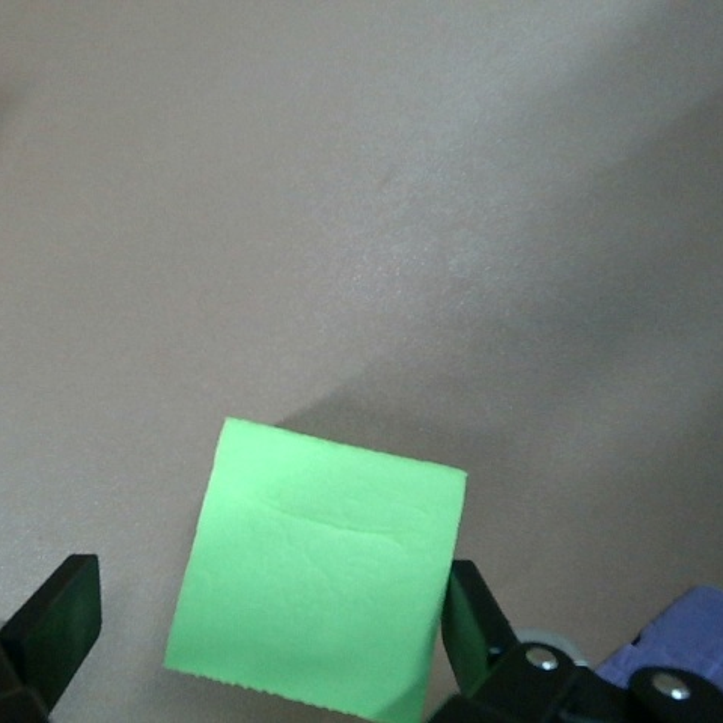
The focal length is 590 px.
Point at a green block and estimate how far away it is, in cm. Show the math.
Position in the image: (312, 594)
Endpoints: (195, 544), (441, 600)
Apparent size = sqrt((441 - 195)**2 + (600 - 544)**2) = 252 px
Actual size ~ 5.8 cm
Distance from the camera = focal length * actual size / apparent size = 590 * 5.8 / 252 = 13.6 cm
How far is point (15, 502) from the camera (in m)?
0.199
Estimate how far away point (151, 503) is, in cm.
19.7
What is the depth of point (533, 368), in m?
0.199
